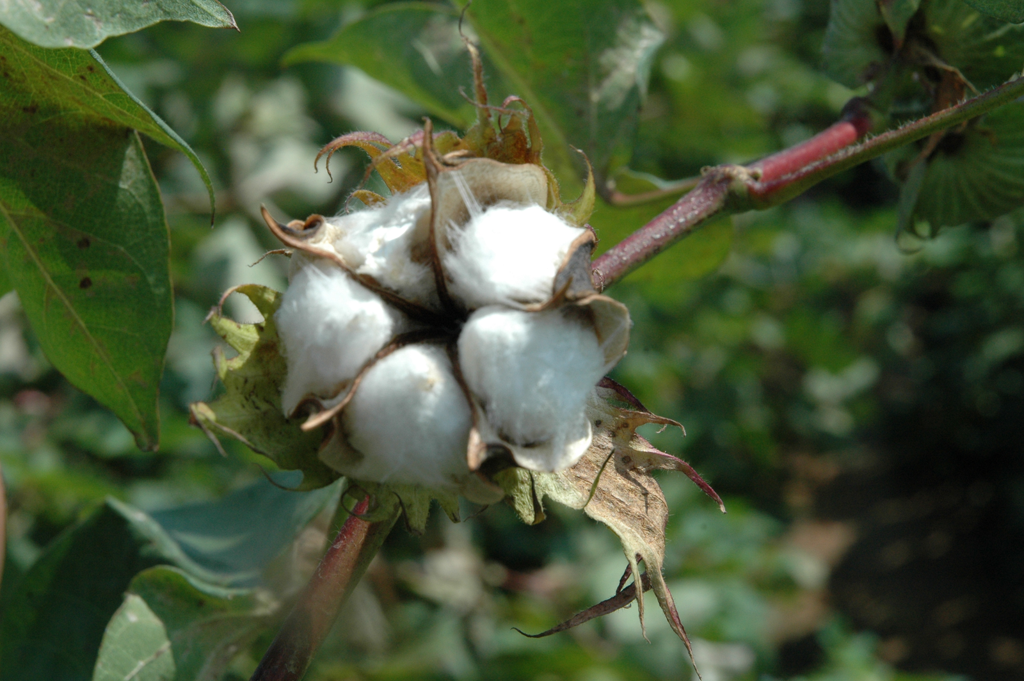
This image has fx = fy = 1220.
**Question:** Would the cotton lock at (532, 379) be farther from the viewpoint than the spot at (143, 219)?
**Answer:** No

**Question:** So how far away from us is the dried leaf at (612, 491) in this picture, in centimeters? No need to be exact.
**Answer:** Somewhere near 22 centimeters.

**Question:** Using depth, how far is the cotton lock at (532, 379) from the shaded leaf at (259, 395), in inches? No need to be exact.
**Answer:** Around 2 inches, point to point.

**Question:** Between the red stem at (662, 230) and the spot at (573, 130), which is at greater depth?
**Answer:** The spot at (573, 130) is further.

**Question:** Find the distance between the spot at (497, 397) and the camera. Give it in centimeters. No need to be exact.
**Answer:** Roughly 20 centimeters.

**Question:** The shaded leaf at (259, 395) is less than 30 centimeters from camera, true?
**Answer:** Yes

